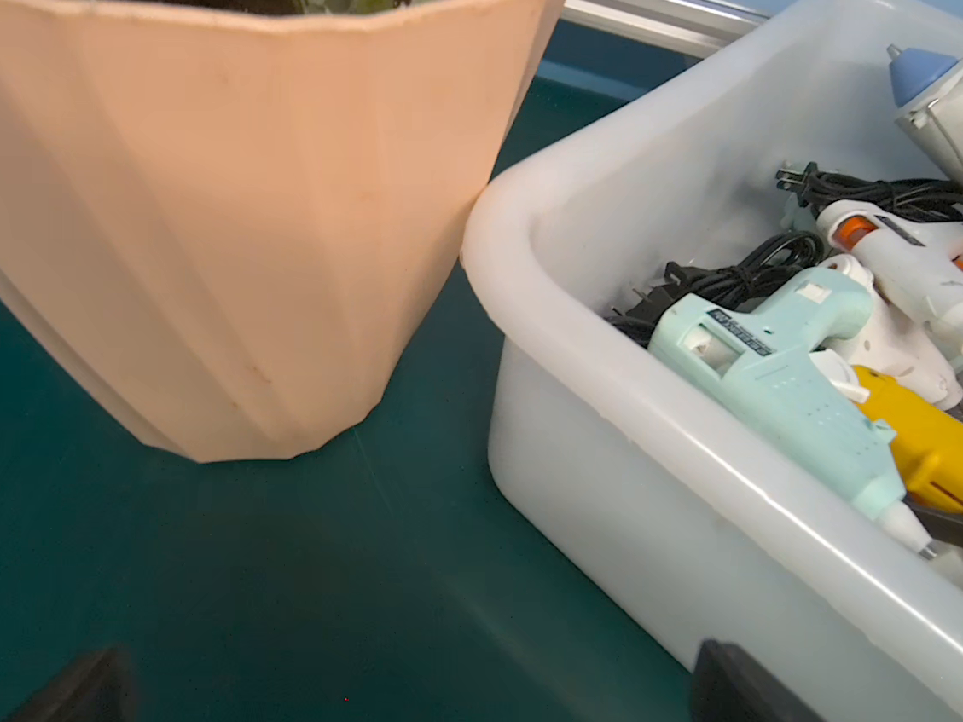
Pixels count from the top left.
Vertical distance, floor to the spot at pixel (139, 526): 0 millimetres
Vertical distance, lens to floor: 225 millimetres
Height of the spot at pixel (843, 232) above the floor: 53 millimetres
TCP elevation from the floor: 120 millimetres
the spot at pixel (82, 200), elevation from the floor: 142 millimetres
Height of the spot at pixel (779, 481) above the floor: 122 millimetres
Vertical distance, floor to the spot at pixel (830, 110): 54 millimetres
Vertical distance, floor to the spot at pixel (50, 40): 174 millimetres
